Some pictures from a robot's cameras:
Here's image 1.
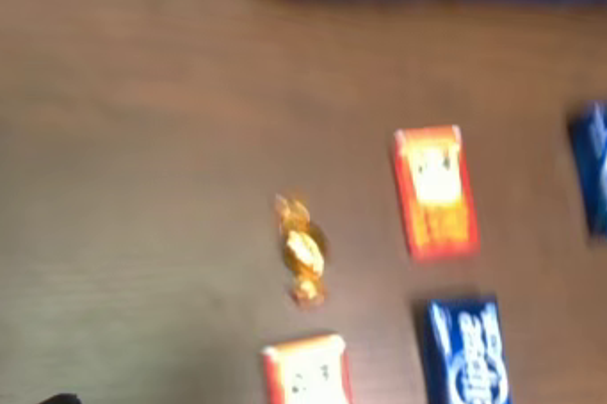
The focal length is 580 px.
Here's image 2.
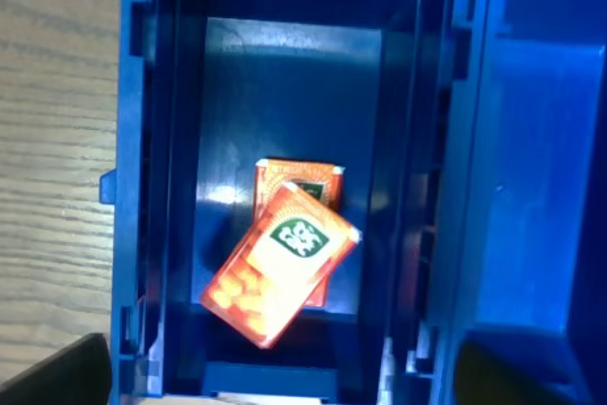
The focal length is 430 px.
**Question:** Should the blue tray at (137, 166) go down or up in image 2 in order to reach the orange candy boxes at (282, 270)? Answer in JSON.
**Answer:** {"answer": "down"}

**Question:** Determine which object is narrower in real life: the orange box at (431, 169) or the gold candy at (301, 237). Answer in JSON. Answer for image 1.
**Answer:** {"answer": "gold candy"}

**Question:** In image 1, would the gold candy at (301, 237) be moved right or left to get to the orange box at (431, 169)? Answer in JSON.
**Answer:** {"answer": "right"}

